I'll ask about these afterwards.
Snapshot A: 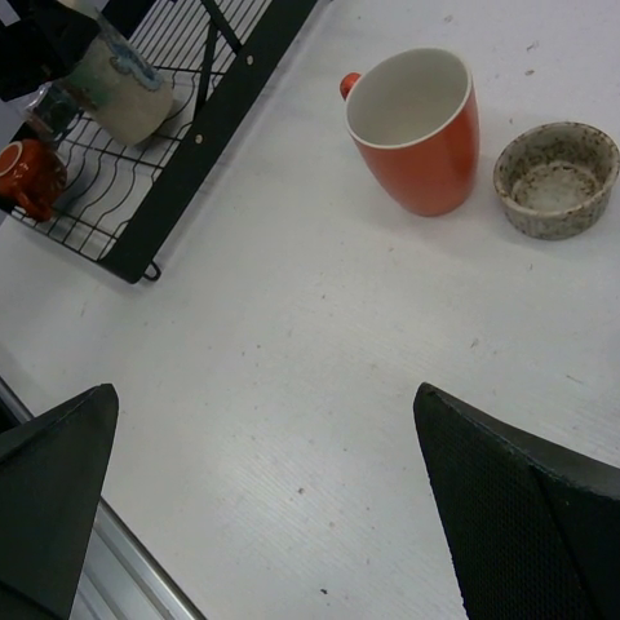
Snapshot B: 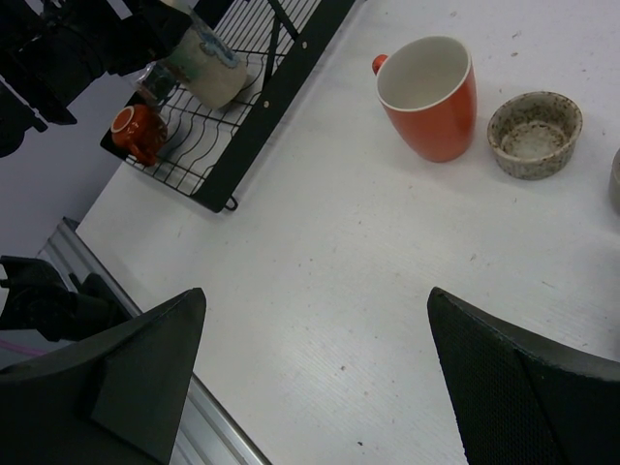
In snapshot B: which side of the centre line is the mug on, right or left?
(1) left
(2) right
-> 1
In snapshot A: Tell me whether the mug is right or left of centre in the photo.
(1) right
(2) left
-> 2
